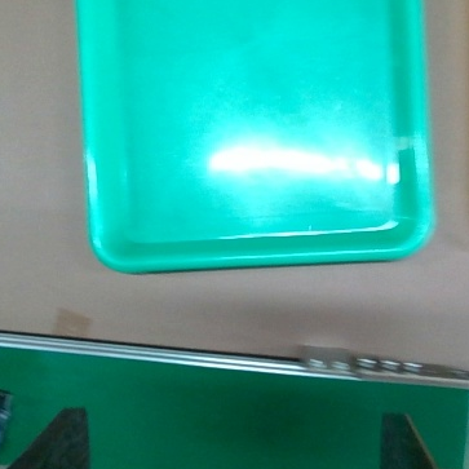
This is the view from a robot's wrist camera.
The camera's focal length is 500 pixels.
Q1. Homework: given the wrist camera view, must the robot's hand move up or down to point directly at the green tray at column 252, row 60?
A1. up

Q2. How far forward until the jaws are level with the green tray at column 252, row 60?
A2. 9.5 inches

